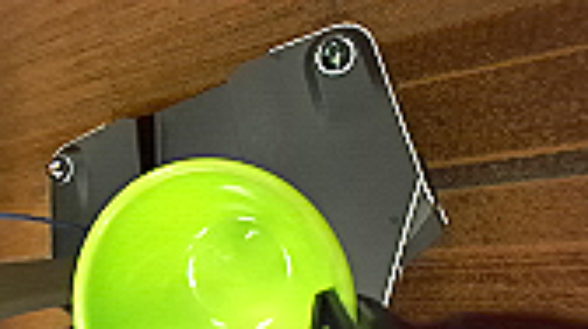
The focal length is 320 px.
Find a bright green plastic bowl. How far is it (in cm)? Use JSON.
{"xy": [211, 253], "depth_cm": 16.8}
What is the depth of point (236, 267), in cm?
16.2
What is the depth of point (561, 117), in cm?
57.7
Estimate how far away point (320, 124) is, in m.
0.428
